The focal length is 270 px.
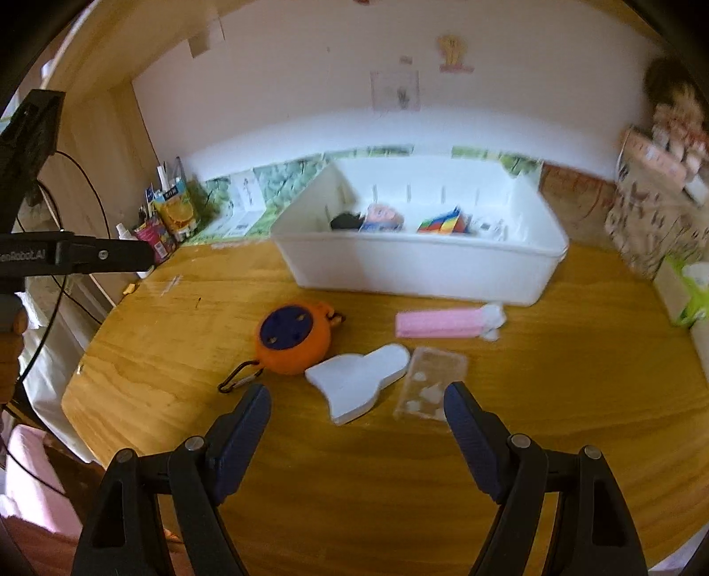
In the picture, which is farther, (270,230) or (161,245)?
(161,245)

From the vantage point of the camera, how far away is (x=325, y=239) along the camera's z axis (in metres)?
0.26

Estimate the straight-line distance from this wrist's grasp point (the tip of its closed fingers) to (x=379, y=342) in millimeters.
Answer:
138

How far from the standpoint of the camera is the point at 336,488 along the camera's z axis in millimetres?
180

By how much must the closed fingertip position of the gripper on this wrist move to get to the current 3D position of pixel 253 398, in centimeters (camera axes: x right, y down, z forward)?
(-4.2, -0.3, -3.2)

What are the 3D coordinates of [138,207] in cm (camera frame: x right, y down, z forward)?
(-48.7, -23.4, 42.3)

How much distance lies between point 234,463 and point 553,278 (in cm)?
37.1

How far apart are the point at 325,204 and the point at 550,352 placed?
14.49 inches

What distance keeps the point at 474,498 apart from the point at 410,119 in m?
0.47

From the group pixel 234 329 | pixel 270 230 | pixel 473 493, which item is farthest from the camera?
pixel 234 329

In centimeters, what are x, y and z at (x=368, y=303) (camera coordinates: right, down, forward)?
(1.1, -1.0, 30.2)

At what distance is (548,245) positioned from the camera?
0.24 metres

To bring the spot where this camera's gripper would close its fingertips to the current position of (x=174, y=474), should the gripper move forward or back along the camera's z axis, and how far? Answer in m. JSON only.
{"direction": "back", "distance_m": 0.075}

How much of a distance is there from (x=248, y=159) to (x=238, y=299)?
0.971 feet

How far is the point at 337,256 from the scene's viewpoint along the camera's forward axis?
27.2cm

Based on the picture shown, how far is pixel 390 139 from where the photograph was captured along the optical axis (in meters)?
0.37

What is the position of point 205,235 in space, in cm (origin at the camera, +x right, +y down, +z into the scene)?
(-33.2, -16.8, 50.8)

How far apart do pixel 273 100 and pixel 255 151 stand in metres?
0.11

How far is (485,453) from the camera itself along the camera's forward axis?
0.07 m

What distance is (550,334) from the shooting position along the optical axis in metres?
0.24

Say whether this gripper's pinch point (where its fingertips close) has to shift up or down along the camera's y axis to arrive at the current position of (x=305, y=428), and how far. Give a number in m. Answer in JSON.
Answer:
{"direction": "down", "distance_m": 0.063}

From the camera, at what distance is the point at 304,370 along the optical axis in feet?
0.78

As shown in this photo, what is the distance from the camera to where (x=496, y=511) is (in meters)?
0.14

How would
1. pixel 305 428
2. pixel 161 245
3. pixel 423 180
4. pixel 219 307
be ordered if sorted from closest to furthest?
1. pixel 305 428
2. pixel 219 307
3. pixel 423 180
4. pixel 161 245

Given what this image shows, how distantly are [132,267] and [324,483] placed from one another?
0.20 meters

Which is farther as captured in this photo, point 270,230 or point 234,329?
point 234,329

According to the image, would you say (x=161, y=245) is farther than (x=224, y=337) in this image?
Yes
